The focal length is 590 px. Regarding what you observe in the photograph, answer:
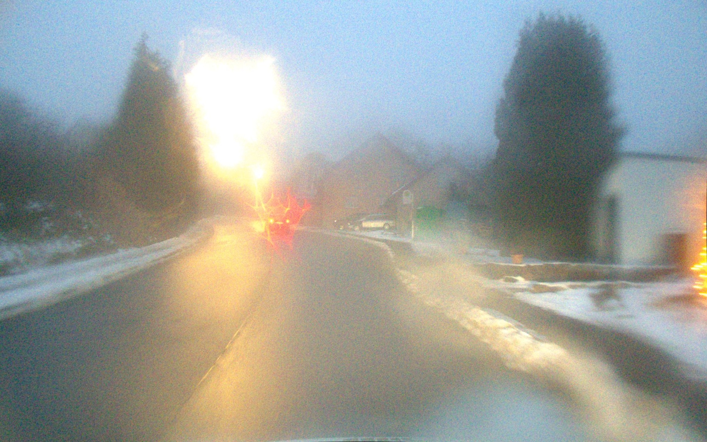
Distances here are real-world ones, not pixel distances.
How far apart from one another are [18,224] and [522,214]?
16359mm

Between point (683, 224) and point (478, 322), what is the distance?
10447 millimetres

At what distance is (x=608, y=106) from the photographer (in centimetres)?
2137

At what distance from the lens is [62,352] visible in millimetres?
6831

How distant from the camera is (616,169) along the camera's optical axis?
18904 mm

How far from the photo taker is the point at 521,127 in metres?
22.3

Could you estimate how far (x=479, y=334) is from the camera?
8.12m

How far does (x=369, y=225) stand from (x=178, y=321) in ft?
148

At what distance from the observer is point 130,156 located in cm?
3287

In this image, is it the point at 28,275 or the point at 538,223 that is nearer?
the point at 28,275

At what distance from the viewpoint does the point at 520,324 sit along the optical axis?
8.48 metres

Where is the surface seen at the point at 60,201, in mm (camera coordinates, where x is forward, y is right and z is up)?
(18232, -9155, 467)

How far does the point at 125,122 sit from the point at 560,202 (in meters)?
24.4

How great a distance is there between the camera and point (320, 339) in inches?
304

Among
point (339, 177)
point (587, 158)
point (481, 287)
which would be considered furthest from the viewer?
point (339, 177)

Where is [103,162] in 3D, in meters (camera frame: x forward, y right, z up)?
(25.05, -10.78, 2.22)

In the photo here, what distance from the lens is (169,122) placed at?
3520 centimetres

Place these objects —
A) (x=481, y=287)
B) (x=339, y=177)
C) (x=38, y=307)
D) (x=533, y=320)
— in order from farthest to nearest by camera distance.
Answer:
(x=339, y=177), (x=481, y=287), (x=38, y=307), (x=533, y=320)

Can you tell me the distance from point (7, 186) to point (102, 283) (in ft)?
13.8

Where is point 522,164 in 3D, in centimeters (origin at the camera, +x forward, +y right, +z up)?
(2200, 604, 186)

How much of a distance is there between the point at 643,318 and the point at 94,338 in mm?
7759

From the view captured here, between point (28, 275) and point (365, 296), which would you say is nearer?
point (365, 296)

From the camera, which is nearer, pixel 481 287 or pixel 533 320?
pixel 533 320
